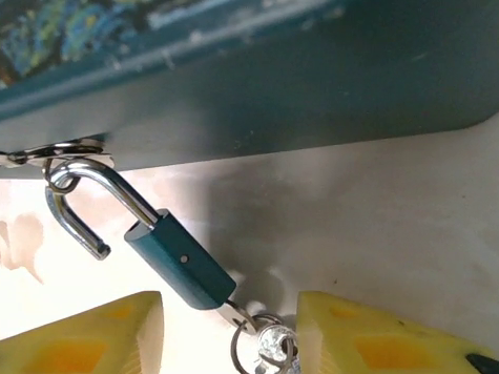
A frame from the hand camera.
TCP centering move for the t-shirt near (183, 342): not in view
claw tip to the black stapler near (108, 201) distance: no black stapler visible
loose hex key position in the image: loose hex key not visible
forward distance from the gripper tips along the gripper's axis to the padlock near (178, 262): 0.6 cm
